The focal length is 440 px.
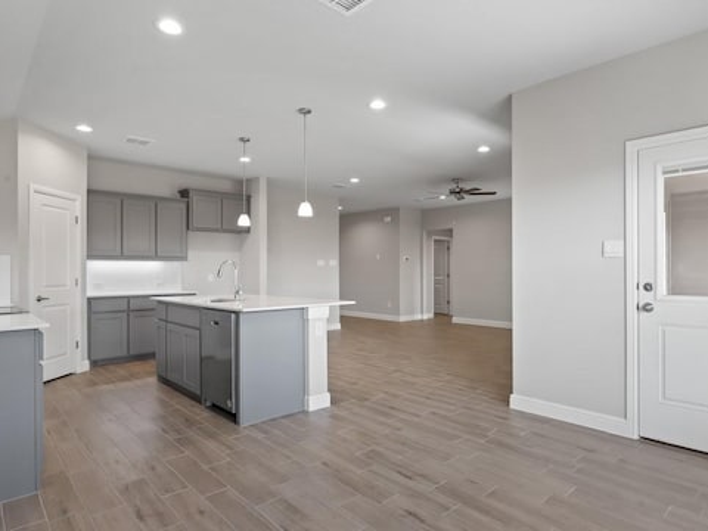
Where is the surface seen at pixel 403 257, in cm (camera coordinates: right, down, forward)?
(118, -20, 1036)

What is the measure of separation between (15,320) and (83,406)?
1.76 m

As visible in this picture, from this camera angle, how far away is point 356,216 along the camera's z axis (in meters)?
11.6

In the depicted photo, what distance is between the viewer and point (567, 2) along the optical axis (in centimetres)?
251

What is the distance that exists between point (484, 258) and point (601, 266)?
641cm

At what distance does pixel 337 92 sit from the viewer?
380 cm

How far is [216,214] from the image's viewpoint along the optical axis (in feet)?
22.5

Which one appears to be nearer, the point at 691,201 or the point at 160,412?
the point at 691,201

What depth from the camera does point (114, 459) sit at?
2896mm

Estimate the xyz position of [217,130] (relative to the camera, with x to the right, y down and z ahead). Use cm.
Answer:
(-150, -148, 486)

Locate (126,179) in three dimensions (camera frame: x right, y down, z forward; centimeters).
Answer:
(-323, -123, 631)

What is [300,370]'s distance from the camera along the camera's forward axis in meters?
3.83

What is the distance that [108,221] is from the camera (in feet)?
19.1

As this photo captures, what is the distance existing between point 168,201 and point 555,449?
572 centimetres

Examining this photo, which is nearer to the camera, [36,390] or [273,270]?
[36,390]

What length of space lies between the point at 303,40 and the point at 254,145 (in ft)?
8.66

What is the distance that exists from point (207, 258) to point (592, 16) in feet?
19.7

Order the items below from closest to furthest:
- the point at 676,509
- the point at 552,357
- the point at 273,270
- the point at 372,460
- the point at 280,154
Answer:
the point at 676,509, the point at 372,460, the point at 552,357, the point at 280,154, the point at 273,270

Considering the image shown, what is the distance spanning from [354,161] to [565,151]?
328 cm

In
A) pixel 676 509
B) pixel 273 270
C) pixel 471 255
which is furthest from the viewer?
pixel 471 255

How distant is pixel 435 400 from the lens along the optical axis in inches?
161

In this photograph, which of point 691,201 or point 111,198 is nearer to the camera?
point 691,201

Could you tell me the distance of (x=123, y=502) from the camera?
92.9 inches
